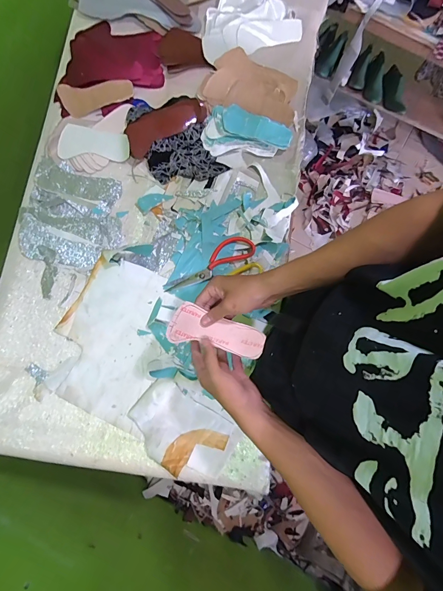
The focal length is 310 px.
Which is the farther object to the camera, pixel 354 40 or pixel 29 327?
pixel 354 40

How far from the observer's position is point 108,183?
69.6 cm

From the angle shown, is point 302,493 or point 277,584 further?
point 277,584

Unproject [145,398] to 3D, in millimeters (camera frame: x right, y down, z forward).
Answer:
(-152, 205, 615)

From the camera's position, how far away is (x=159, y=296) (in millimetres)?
664

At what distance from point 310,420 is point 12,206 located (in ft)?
3.948

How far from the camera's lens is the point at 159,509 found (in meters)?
1.080

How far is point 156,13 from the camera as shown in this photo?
0.736 meters

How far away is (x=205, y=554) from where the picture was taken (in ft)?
3.208

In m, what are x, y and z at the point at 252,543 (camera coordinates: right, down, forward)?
(0.124, 0.984, 1.224)

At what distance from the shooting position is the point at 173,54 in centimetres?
73.7

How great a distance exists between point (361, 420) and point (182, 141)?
67.1 centimetres

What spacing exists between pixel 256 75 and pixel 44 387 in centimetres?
84.0

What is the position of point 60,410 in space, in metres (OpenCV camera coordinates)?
(-0.320, 0.229, 0.613)

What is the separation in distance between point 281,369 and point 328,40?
1.549 meters

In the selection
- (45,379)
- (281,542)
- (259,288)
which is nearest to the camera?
(259,288)

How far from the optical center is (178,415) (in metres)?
0.624

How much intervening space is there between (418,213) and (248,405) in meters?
0.328

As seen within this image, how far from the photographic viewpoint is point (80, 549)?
74.7 centimetres

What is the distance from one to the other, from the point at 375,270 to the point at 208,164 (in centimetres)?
48.3

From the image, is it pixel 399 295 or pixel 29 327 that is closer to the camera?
pixel 399 295

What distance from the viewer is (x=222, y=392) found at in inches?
17.59

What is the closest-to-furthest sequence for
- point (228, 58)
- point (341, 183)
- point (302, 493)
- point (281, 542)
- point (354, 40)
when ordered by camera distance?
point (302, 493) → point (228, 58) → point (354, 40) → point (281, 542) → point (341, 183)
